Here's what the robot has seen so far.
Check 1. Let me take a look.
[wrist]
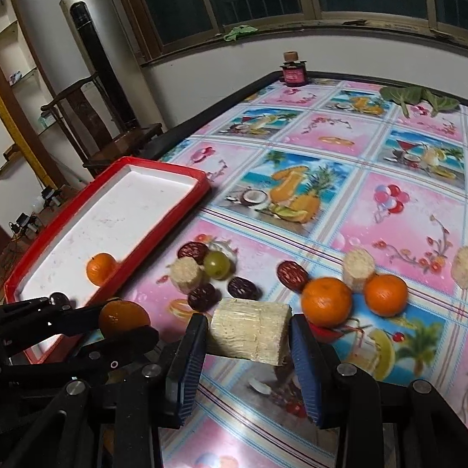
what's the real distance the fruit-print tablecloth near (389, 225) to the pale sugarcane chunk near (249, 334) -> 0.193 m
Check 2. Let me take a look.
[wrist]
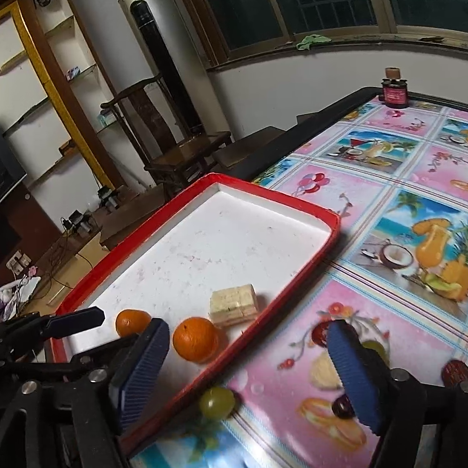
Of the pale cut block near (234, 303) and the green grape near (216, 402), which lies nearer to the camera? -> the green grape
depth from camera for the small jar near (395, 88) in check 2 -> 0.401 m
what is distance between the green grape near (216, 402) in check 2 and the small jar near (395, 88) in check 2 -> 0.607 m
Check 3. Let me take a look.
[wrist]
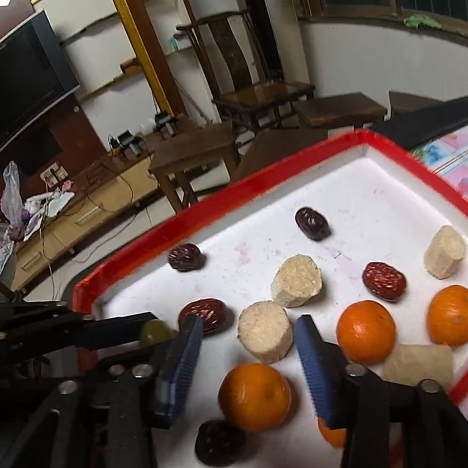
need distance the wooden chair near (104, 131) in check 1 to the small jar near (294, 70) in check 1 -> 1.464 m
